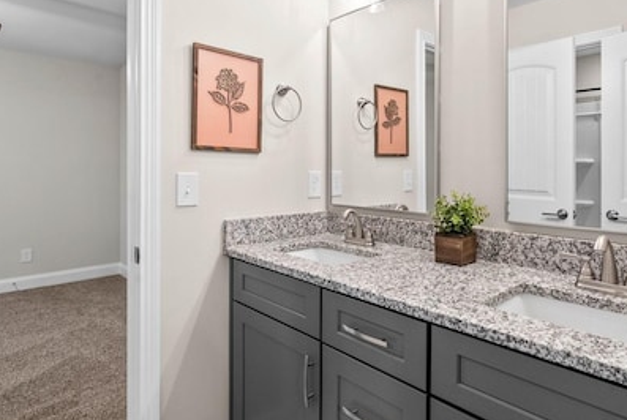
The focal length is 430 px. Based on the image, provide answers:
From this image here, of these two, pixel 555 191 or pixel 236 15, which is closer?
pixel 555 191

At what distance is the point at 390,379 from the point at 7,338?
3.21 metres

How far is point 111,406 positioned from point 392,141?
6.39 feet

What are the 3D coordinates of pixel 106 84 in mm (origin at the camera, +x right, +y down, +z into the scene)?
(-2291, -1425, 4882)

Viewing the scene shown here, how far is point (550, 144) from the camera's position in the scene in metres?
1.34

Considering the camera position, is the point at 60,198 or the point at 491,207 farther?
the point at 60,198

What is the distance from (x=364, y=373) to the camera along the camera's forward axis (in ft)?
4.07

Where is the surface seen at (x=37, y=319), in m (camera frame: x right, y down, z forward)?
(-2.16, 0.84, 3.70)

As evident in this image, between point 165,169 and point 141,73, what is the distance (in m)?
0.35

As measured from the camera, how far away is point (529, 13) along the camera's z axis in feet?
4.41

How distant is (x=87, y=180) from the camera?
4.87 m

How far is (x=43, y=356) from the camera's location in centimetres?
302

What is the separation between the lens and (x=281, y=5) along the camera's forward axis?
75.6 inches

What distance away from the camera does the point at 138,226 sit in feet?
5.30

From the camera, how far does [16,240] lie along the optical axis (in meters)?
4.51

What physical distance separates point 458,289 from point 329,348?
437mm

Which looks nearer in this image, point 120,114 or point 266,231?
point 266,231

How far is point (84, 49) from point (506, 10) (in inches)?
162

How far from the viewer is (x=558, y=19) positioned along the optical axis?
1.29m

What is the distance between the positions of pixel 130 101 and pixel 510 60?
1363 mm

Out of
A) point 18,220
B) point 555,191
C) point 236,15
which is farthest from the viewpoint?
point 18,220

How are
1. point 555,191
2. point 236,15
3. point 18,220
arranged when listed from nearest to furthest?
point 555,191
point 236,15
point 18,220

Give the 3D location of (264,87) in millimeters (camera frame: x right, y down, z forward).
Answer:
(-213, -553, 1899)
